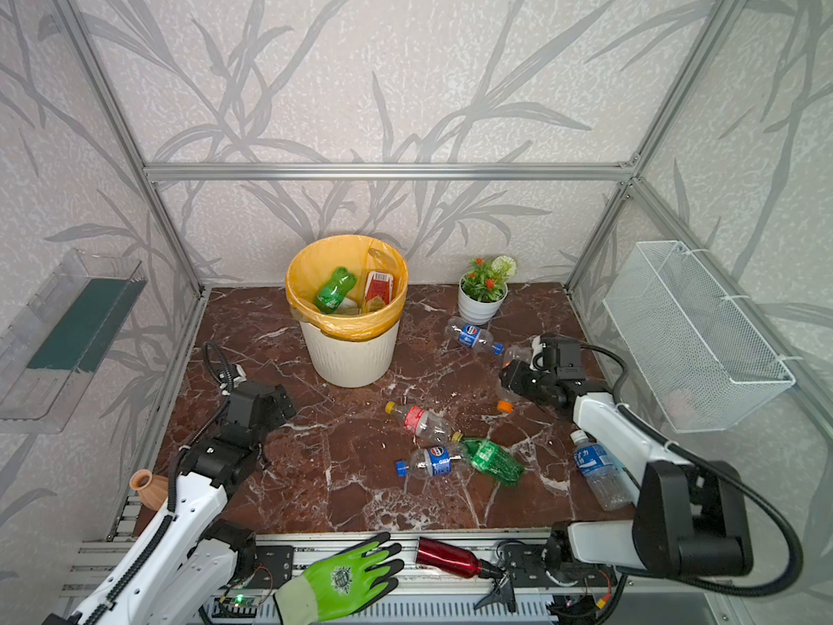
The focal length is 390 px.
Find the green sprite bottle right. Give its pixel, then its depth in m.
(493, 459), 0.867 m
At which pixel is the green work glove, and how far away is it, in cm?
(358, 573), 73.1 cm
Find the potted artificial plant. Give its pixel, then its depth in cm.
(483, 290), 103.6 cm
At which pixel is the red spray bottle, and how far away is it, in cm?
(434, 554), 72.6 cm
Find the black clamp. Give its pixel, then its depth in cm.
(503, 592), 71.0 cm
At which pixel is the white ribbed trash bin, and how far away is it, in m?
(339, 363), 0.904 m
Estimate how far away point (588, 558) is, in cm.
61.1
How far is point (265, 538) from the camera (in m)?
0.802
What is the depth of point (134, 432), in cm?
95.6
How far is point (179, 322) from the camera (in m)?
1.184
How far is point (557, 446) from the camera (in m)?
0.912
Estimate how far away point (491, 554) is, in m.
0.792
